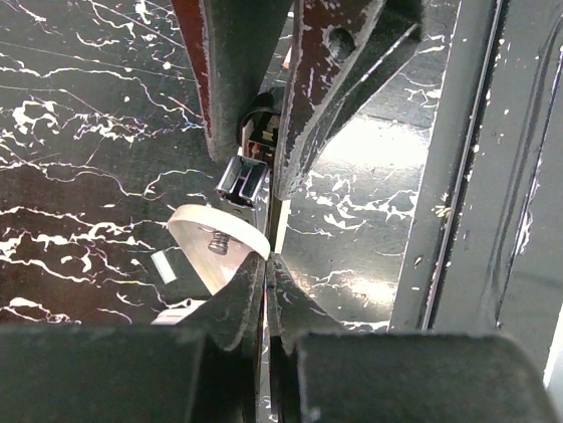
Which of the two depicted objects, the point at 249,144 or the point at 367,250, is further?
the point at 367,250

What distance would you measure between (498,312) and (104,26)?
467mm

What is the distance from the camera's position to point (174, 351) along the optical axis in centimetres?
3.3

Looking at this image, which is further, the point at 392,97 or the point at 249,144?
the point at 392,97

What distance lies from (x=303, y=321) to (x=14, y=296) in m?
0.40

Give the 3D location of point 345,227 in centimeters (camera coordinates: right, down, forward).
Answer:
(6.2, 1.6, 38.1)

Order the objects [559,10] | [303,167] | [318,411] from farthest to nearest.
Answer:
1. [559,10]
2. [303,167]
3. [318,411]

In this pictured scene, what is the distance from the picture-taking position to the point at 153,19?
356 millimetres

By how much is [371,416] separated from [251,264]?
3.84 inches

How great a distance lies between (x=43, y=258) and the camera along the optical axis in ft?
1.23

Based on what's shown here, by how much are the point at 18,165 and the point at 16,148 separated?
16mm

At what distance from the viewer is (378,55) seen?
0.14 metres

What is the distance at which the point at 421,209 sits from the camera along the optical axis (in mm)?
386

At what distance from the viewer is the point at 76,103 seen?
361mm

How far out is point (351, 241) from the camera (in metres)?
0.38

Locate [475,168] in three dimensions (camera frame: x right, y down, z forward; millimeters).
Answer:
(185, -41, 378)

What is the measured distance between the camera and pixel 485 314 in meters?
0.39

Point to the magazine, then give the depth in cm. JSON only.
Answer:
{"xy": [243, 179], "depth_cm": 14.6}
